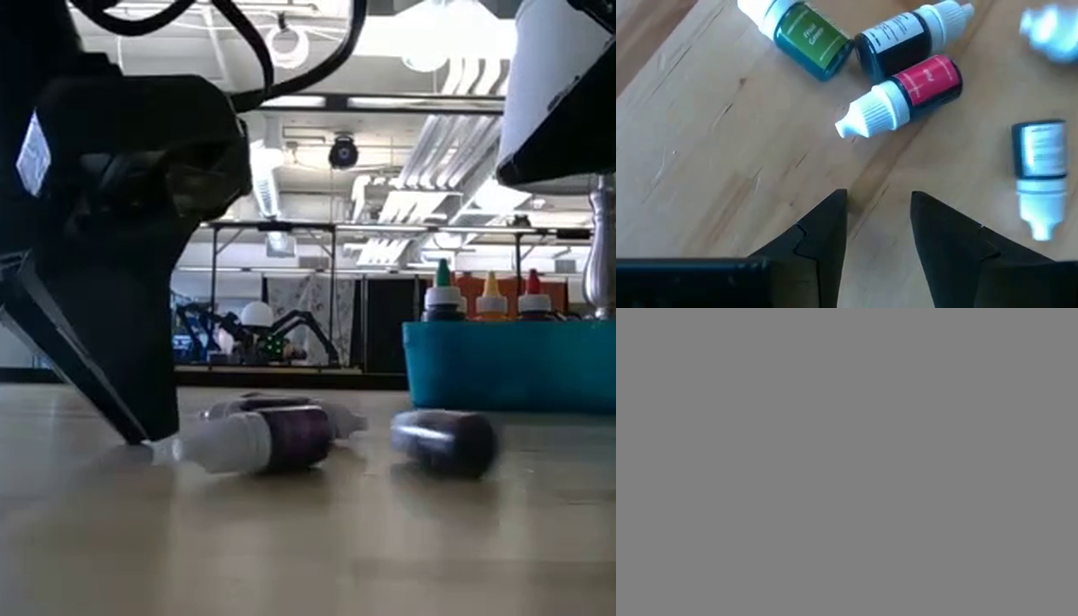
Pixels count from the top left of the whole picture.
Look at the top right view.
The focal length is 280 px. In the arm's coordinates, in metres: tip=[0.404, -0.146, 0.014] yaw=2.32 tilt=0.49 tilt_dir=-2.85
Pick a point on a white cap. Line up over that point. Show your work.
White cap: pixel (1041, 202)
Where the gripper would land: (881, 203)
Gap right in the image ≈ 0.066 m
Gap up in the image ≈ 0.000 m
Image right, in the arm's axes = (cos(yaw), sin(yaw)) = (cos(2.32), sin(2.32)) = (-0.681, 0.732)
Image up, in the arm's axes = (-sin(yaw), cos(yaw)) = (-0.732, -0.681)
Move = gap right × image right + gap up × image up = 0.066 × (-0.681, 0.732) + 0.000 × (-0.732, -0.681) = (-0.045, 0.048) m
New position = tip + move = (0.404, -0.146) + (-0.045, 0.048) = (0.359, -0.098) m
Distance to move = √((-0.045)² + 0.048²) = 0.066 m
Lined up before the move (within 0.02 m)? 0.066 ≥ 0.02, so no
